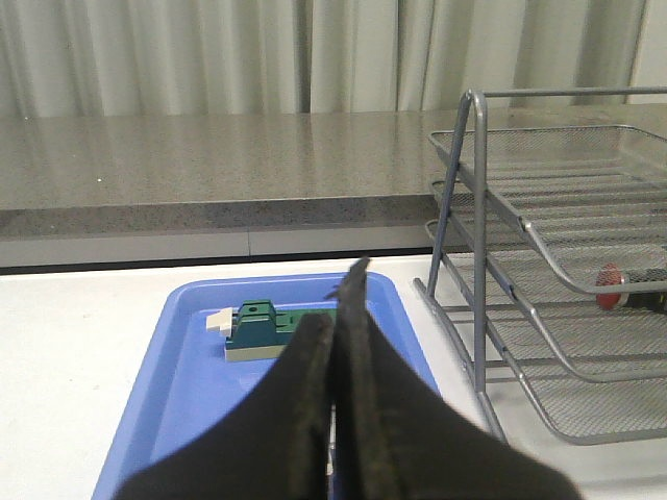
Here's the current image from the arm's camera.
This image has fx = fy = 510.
**I want to know how far the spot at column 204, row 308 is from the camera. Give it in inches.**
23.9

**What's the depth of the spot at column 313, row 283 in this frame? Give it in inches.**
24.5

**how far between the spot at column 471, row 188 and the spot at column 83, row 343
Give it in inches.**
17.4

